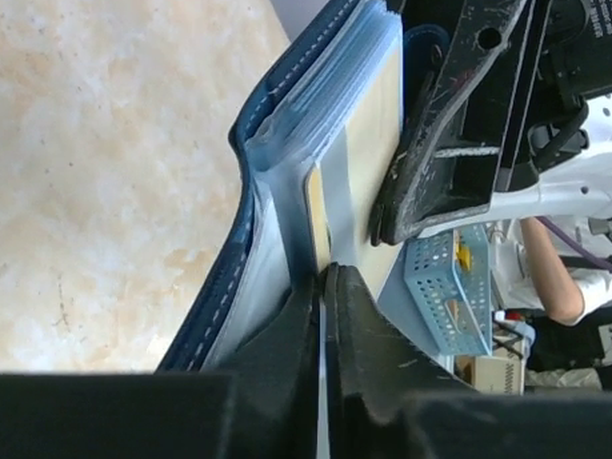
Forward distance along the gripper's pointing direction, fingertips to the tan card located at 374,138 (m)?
Close to 0.026 m.
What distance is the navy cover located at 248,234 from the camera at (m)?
The camera is 0.107 m from the navy cover located at 248,234.
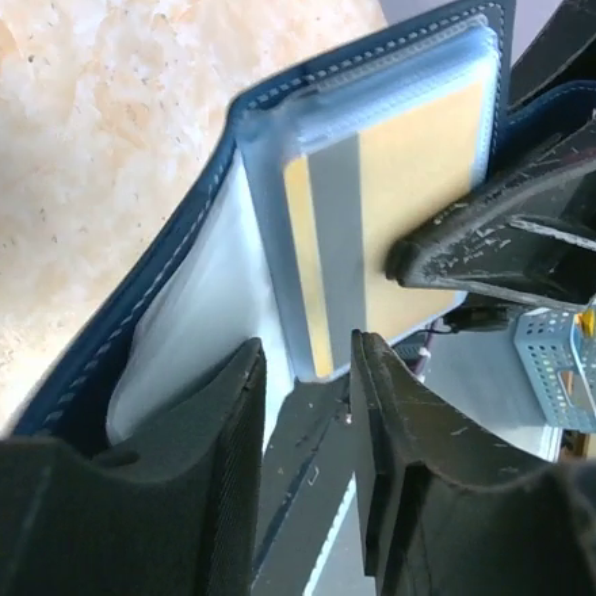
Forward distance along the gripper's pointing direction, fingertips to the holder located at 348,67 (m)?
Close to 0.032 m.
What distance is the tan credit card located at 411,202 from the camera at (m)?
The camera is 0.150 m from the tan credit card located at 411,202.
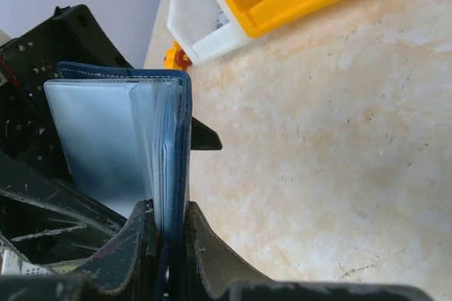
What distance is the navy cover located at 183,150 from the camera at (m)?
The camera is 0.113 m from the navy cover located at 183,150.
